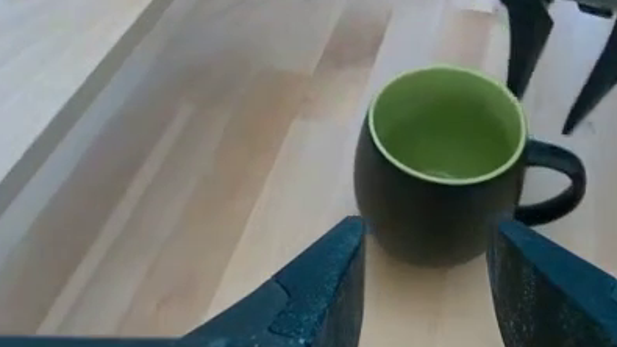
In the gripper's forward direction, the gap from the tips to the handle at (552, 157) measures 17.1 cm.
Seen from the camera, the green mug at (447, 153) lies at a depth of 32.3 cm.
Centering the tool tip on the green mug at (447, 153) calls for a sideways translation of 3.4 cm right.
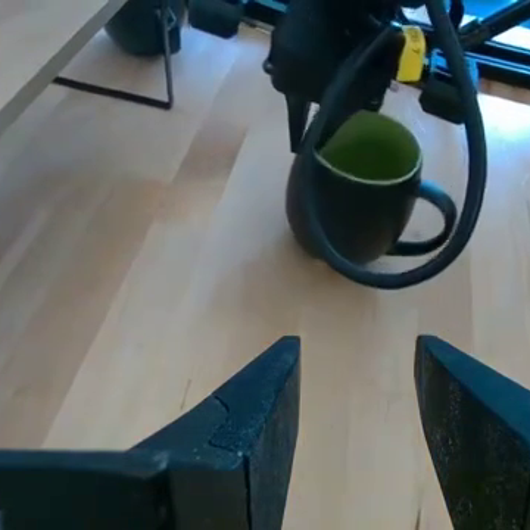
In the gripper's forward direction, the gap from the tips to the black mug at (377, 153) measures 28.0 cm.
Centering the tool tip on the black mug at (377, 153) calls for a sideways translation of 3.9 cm right.
